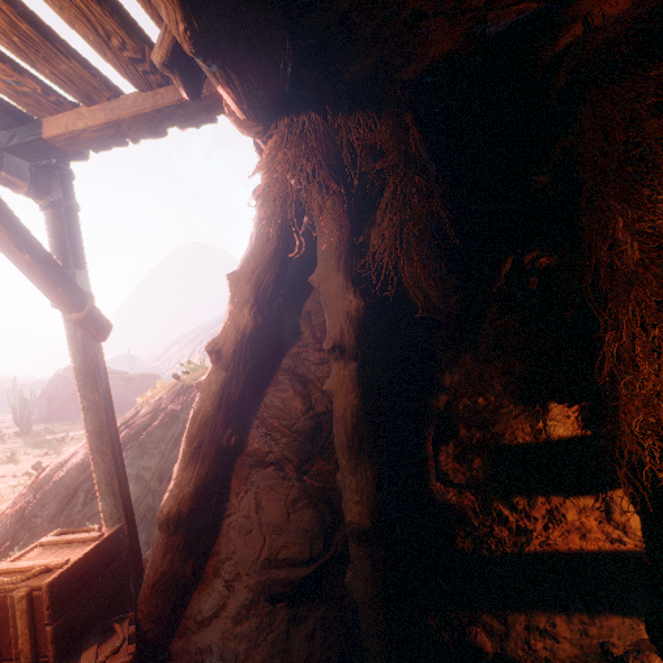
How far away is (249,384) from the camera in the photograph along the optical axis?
139 inches

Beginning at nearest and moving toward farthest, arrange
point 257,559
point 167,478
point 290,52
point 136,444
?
point 290,52 < point 257,559 < point 167,478 < point 136,444

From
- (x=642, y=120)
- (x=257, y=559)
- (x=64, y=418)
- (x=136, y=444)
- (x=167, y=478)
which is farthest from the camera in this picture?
(x=64, y=418)

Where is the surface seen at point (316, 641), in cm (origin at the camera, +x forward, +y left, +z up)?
(315, 12, -243)

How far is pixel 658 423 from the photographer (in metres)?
2.43

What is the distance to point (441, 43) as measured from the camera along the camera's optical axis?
98.9 inches

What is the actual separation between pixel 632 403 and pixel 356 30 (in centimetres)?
266

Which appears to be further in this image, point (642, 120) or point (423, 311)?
point (423, 311)

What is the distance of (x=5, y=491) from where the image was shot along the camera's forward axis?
11447 mm

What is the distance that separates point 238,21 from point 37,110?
2142mm

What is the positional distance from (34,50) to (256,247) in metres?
1.79

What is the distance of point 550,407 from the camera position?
10.9ft

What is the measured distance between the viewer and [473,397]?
344 cm

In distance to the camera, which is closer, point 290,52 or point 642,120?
point 290,52

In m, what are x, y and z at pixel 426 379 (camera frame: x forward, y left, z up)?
(3.43, -0.76, -0.40)

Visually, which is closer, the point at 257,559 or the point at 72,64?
the point at 72,64

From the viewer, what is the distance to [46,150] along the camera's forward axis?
3.33m

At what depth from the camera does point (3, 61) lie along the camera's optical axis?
260 cm

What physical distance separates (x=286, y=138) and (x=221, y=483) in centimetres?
284

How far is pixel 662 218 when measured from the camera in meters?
2.46

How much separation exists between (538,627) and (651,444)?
72.6 inches

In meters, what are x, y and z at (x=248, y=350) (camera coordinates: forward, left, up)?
(3.40, 0.69, -0.16)

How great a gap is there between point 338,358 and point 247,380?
899mm
